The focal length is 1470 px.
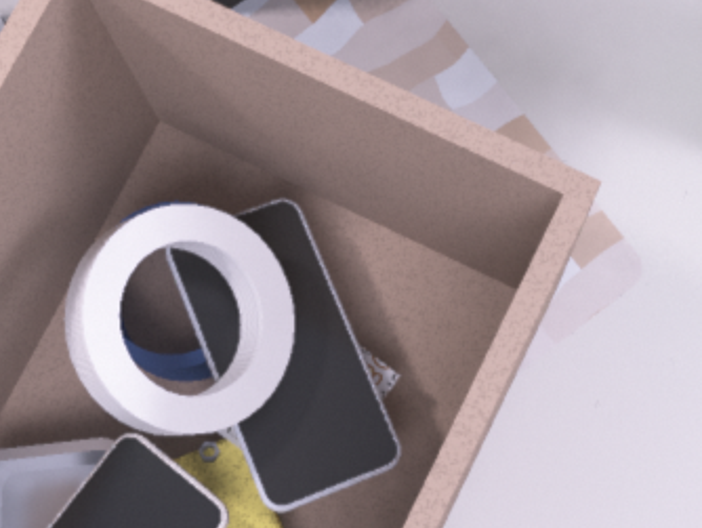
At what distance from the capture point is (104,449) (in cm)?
76.3

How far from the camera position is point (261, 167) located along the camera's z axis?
843mm

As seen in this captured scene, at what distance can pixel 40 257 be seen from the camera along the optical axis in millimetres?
775

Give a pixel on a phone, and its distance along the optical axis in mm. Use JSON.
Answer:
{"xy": [320, 379], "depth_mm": 761}

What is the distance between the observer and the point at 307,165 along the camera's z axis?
2.571 ft

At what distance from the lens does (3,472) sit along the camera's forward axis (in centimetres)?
79.3

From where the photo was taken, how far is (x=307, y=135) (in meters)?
0.72

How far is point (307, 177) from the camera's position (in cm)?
81.2
